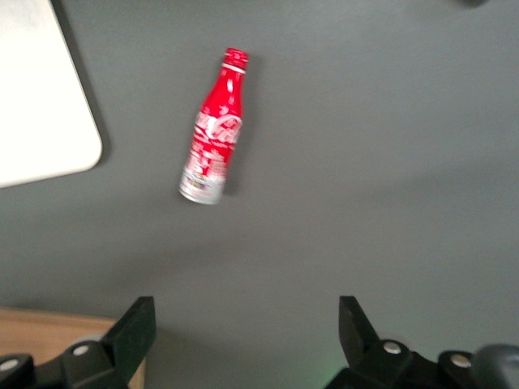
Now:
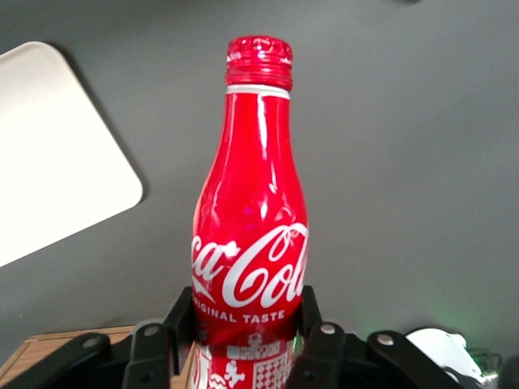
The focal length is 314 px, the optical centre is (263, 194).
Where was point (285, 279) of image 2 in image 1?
moved
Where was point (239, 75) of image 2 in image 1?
moved
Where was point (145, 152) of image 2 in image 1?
[116, 110]
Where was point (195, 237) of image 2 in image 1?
moved
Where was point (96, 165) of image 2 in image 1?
[51, 112]
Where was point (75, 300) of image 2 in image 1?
out of view
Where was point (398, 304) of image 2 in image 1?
hidden
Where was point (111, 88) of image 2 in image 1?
[90, 19]
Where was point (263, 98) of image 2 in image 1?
moved
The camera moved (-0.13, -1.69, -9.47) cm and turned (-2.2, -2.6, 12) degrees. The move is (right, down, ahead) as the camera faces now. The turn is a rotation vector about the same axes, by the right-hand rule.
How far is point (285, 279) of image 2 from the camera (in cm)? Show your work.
Match in image 1: it moved, so can't triangulate
Depth by eye: about 12.4 cm
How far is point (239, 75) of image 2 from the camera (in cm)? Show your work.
Match in image 1: it moved, so can't triangulate
Depth by eye: about 12.2 cm
